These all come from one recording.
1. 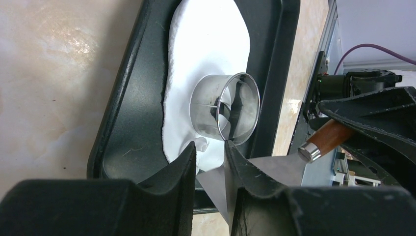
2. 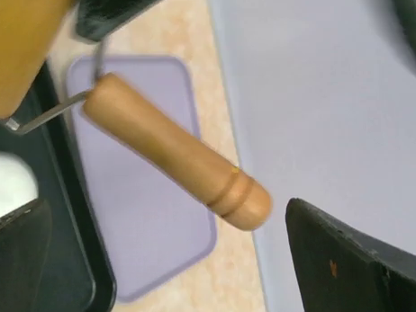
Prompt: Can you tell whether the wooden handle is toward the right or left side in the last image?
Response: left

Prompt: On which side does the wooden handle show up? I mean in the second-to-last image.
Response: right

